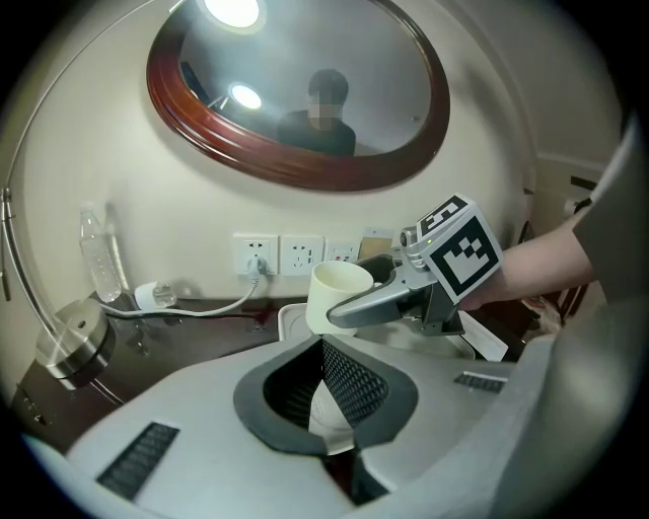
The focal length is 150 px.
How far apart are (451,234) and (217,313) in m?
0.36

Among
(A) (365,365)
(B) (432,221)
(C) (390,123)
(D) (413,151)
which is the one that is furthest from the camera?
(D) (413,151)

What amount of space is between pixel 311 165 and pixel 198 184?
0.21 metres

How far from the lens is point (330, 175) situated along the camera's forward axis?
266 millimetres

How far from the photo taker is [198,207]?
23.3 cm

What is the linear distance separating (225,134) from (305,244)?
255mm

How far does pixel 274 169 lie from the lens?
233 millimetres

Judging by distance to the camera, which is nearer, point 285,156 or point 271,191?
point 285,156

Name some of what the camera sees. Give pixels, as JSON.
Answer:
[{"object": "oval wood-framed mirror", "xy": [300, 91]}]

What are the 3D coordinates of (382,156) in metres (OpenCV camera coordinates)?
(0.135, -0.221, 0.286)

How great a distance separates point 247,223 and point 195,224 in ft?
0.35

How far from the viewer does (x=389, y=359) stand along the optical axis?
0.207ft

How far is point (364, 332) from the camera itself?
0.25m

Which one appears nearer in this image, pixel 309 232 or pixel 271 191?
pixel 271 191

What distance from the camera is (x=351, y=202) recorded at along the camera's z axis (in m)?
0.32

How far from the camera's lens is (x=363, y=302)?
0.15 m

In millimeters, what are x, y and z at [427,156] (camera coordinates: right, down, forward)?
(284, -270, 318)

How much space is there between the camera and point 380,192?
336mm
